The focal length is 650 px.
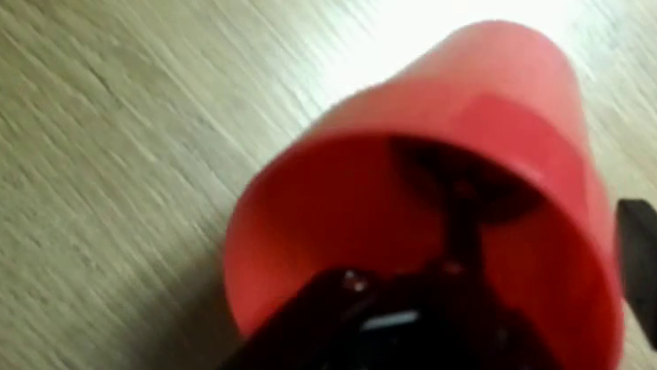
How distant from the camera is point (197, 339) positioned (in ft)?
0.630

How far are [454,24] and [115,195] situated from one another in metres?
0.119

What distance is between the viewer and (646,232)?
5.42 inches

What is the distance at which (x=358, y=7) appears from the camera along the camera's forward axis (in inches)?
8.35

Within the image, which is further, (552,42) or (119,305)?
(552,42)

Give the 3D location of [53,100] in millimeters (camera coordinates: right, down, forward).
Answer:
(-77, -24, 196)

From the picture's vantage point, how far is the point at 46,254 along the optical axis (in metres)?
0.190

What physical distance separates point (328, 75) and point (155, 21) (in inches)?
2.10

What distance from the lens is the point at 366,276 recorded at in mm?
123

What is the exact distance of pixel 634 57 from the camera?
224mm

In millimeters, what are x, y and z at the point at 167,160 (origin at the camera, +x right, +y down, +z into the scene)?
(-46, -7, 198)

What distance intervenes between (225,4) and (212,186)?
0.185 feet

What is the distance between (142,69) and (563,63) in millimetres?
130

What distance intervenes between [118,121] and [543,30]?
14.1cm

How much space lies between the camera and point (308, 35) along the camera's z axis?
0.685ft

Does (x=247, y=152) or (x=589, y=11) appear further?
(x=589, y=11)

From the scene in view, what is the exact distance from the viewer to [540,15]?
0.221m

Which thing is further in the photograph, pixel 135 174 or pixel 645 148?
pixel 645 148

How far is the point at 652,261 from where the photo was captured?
0.435ft

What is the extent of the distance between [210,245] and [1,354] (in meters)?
0.059

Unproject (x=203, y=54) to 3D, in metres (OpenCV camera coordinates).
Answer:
(-0.037, -0.039, 0.203)
